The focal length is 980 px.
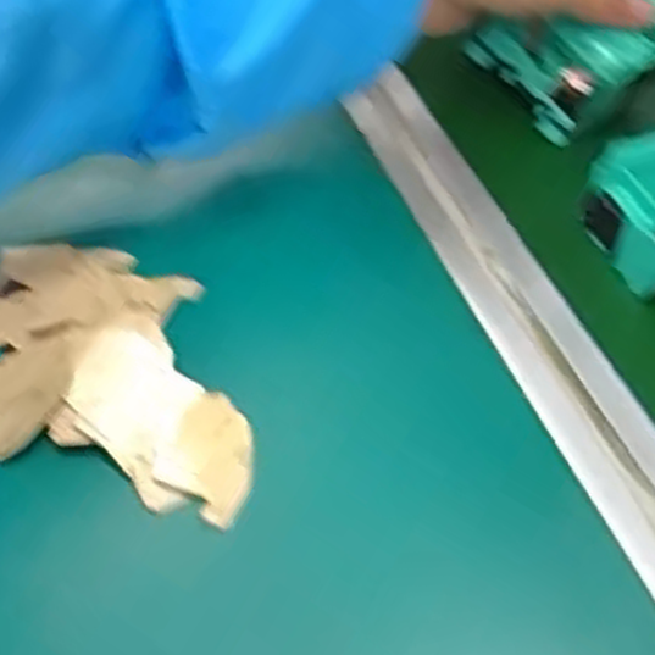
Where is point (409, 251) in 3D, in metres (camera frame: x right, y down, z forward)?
(0.036, -0.034, 0.428)

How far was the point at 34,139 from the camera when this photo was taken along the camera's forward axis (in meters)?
0.378

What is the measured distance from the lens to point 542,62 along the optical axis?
470mm

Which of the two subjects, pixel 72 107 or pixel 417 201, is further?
pixel 417 201

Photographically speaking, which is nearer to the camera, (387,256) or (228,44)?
(228,44)

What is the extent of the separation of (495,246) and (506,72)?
10.9 cm

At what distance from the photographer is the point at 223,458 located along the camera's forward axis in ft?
1.199

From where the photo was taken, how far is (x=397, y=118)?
48.5 cm

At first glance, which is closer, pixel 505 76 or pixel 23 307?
pixel 23 307

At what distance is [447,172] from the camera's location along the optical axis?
463 millimetres

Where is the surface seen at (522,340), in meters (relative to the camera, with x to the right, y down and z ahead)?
(0.080, 0.005, 0.399)

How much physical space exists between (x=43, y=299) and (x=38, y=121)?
0.086 meters

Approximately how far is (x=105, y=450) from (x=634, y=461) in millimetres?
192

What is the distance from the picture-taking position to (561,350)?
39.2 cm

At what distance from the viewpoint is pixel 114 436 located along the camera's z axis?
14.38 inches

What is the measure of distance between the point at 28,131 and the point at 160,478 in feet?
0.459

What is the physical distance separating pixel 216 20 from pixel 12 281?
14.8 centimetres

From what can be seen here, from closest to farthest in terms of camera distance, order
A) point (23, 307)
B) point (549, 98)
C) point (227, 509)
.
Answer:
1. point (227, 509)
2. point (23, 307)
3. point (549, 98)

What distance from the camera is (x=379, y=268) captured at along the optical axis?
426 millimetres

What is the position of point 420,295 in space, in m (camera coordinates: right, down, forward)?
(0.039, -0.014, 0.414)

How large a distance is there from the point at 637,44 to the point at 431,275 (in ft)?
0.530

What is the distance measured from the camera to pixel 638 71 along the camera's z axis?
17.86 inches

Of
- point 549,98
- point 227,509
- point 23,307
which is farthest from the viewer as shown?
point 549,98
